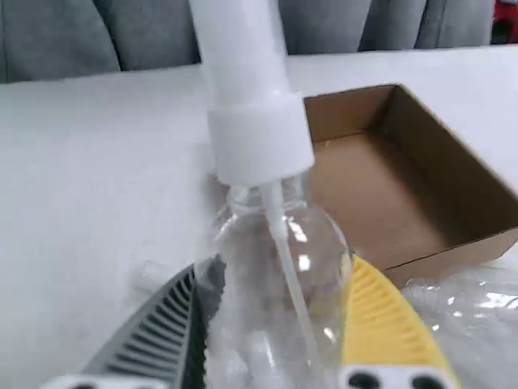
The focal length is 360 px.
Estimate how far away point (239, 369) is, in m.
0.10
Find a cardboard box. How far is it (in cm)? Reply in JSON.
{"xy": [422, 208], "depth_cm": 28.3}
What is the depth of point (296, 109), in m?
0.09
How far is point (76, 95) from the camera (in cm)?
35.2
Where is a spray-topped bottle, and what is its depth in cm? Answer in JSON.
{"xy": [273, 299], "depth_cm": 9.1}
